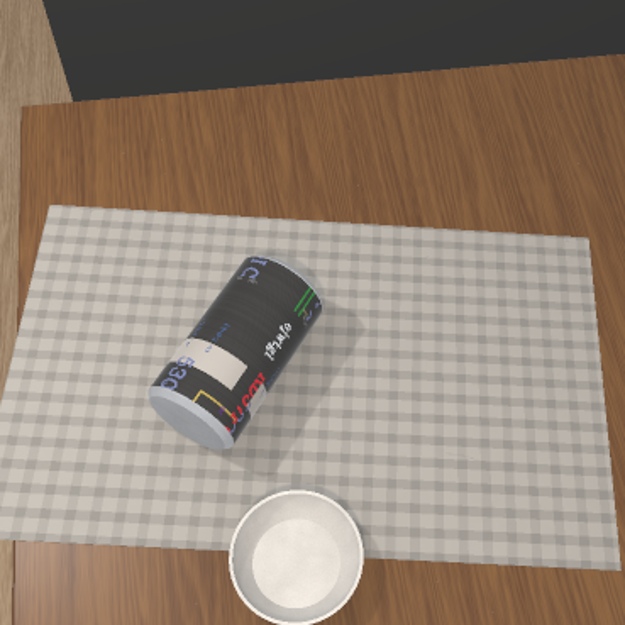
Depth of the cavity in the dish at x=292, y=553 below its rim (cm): 1.7
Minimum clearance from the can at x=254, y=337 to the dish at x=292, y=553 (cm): 4.0
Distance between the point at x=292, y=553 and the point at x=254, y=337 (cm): 13.9
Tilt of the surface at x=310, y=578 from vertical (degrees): 90
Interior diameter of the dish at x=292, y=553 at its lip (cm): 7.9
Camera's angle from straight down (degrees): 28
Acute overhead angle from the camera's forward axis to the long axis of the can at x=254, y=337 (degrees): 30
